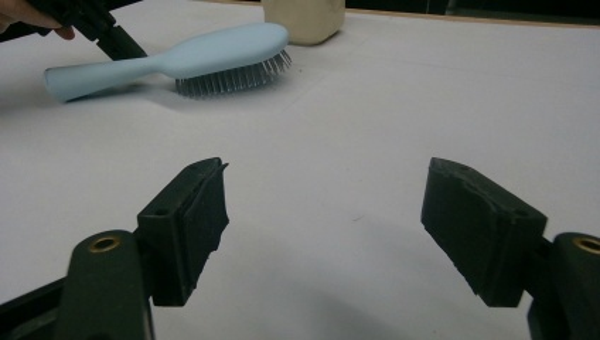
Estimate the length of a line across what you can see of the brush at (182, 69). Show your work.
Actual size ≈ 21.4 cm
Edge pixels: (53, 95), (284, 49)
Apparent size = √((284 − 53)² + (95 − 49)²) = 236 px
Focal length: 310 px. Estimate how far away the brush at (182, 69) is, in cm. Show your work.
Depth = focal length × actual size / apparent size = 310 × 21.4 / 236 = 28.1 cm
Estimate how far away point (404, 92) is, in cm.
25.7
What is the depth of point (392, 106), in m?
0.242
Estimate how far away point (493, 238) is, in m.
0.070
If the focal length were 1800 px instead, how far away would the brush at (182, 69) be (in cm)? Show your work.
Depth = focal length × actual size / apparent size = 1800 × 21.4 / 236 = 163.2 cm
